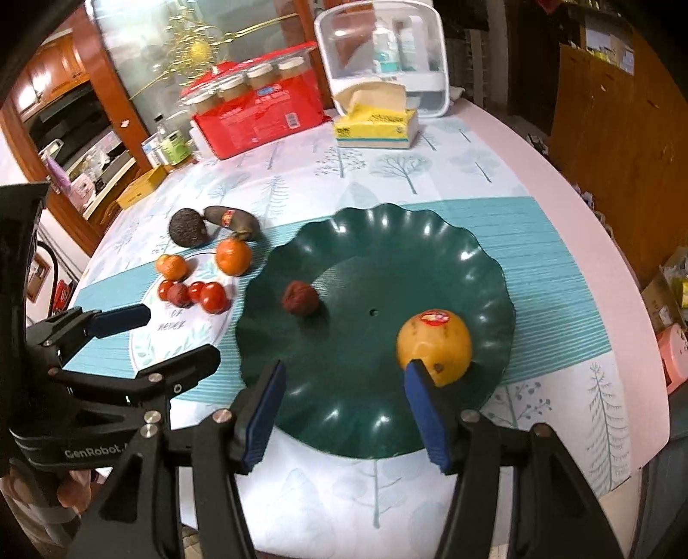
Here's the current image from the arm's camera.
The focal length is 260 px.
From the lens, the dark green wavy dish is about 25.4 centimetres away.
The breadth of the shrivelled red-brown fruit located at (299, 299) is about 3.2 centimetres.
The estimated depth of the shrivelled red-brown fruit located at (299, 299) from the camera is 22.1 centimetres.
